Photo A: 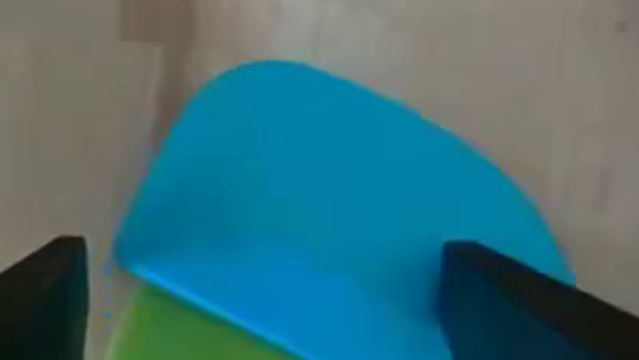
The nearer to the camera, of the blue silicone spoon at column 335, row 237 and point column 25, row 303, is point column 25, row 303.
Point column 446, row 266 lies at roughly 0.110 m from the camera.
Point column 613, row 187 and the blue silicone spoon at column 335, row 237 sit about 0.044 m from each other.
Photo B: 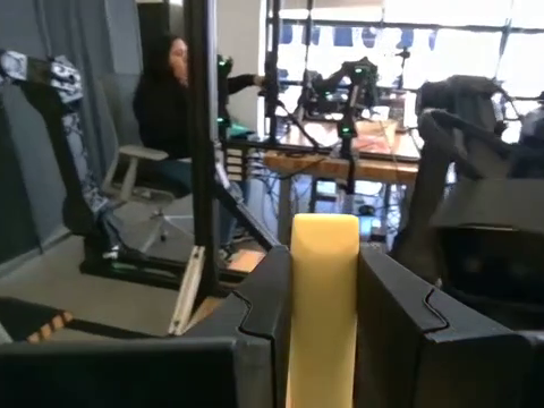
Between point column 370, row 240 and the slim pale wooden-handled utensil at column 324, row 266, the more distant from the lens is point column 370, row 240.
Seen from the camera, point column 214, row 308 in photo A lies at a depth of 0.106 m.
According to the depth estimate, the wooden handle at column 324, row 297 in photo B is 0.095 m from the camera.
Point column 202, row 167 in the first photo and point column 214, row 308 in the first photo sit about 0.019 m from each other.
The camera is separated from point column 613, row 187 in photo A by 0.124 m.
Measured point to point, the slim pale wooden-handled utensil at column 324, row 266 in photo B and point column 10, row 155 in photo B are 2.543 m apart.
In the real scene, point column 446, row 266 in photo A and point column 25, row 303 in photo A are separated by 0.056 m, point to point.
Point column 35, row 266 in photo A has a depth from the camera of 0.092 m.
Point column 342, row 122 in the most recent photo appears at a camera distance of 1.680 m.
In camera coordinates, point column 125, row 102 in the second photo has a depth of 2.090 m.
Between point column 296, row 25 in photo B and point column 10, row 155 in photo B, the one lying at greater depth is point column 296, row 25 in photo B.
